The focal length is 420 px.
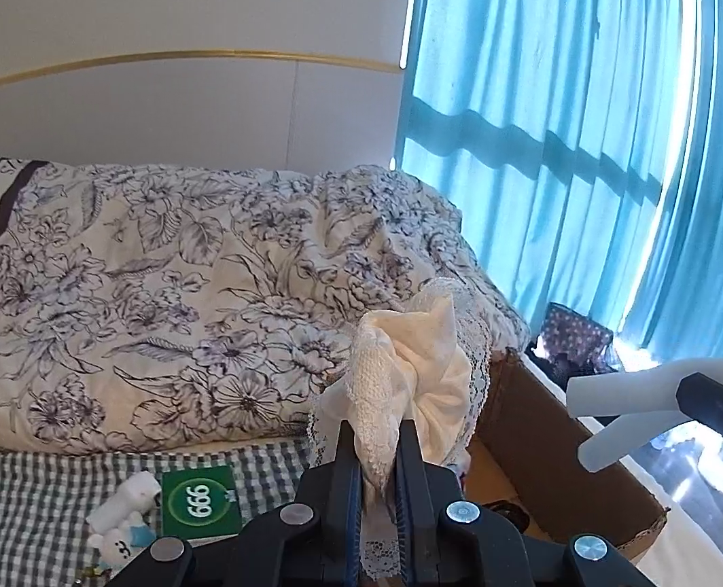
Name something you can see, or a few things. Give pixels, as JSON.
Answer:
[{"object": "bunched cream lace cloth", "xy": [416, 371]}]

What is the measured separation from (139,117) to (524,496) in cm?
125.9

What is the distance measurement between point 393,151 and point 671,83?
1.585 metres

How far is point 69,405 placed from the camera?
1.406 ft

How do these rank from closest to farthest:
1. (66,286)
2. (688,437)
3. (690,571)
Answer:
(690,571) < (66,286) < (688,437)

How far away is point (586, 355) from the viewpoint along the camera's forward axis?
1.773m

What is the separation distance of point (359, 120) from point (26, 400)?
1.126m

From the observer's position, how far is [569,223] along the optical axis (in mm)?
1694

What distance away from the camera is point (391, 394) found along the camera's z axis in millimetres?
107

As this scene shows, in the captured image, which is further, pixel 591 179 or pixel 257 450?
pixel 591 179

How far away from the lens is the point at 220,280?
0.658m

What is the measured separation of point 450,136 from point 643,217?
46.90 inches

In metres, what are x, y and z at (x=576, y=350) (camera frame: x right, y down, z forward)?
(1.017, 0.255, 1.787)

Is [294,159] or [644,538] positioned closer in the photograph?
[644,538]

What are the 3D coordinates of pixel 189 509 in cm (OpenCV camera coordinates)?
(-15.8, 19.3, 32.1)

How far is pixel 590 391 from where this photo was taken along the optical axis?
18.9cm

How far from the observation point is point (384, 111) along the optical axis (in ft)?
4.001

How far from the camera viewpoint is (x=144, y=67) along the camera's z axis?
95.4 cm
